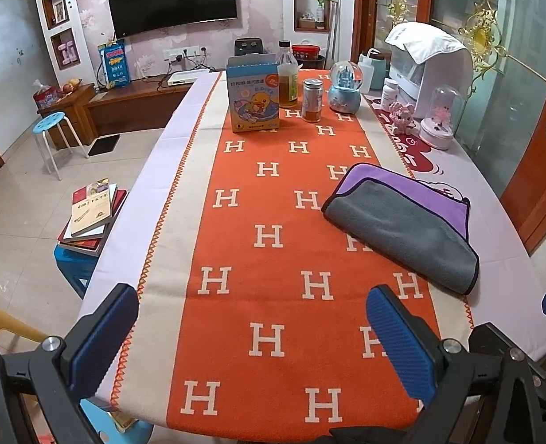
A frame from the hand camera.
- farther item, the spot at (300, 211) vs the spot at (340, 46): The spot at (340, 46).
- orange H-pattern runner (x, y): (274, 237)
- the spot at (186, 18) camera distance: 169.1 centimetres.
